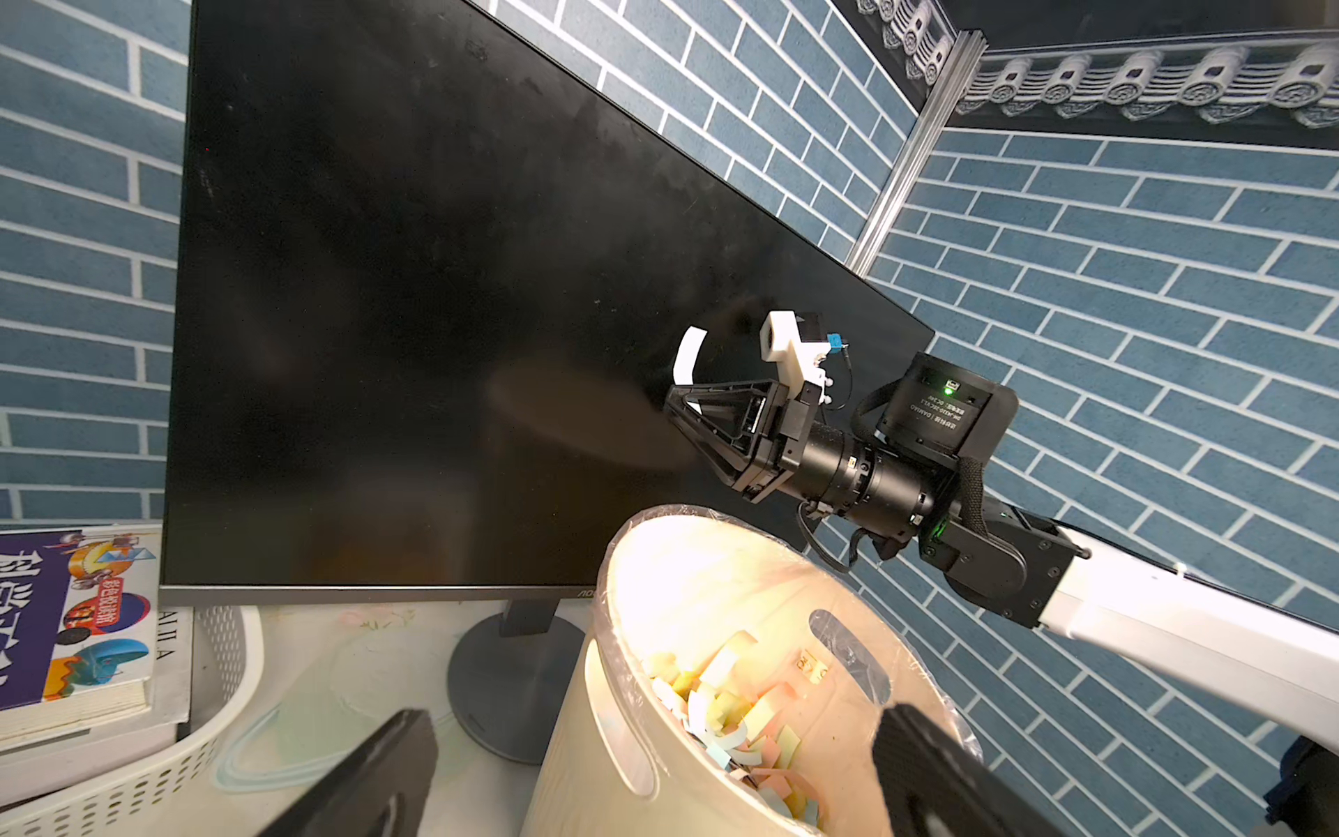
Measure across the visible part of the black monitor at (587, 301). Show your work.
True span ≈ 52.5 cm
Edges: (177, 301), (890, 301)
Span in pixels = 890 − 177 = 713 px
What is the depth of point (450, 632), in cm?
57.2
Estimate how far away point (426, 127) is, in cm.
24.4
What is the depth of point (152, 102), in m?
0.390
